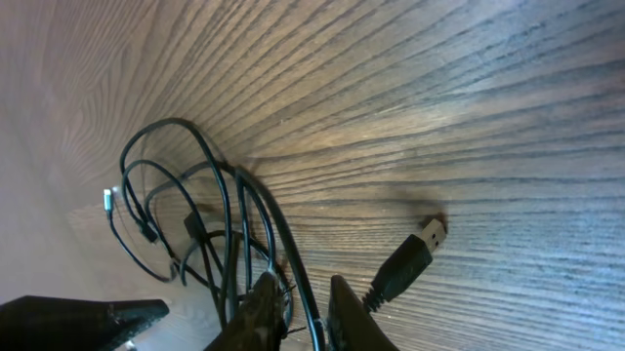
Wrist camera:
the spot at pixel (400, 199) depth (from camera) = 153 millimeters.
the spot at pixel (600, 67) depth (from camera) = 94 millimeters.
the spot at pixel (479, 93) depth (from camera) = 116 millimeters.
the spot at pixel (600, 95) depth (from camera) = 96 millimeters.
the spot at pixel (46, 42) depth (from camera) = 384 millimeters.
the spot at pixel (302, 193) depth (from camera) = 196 millimeters.
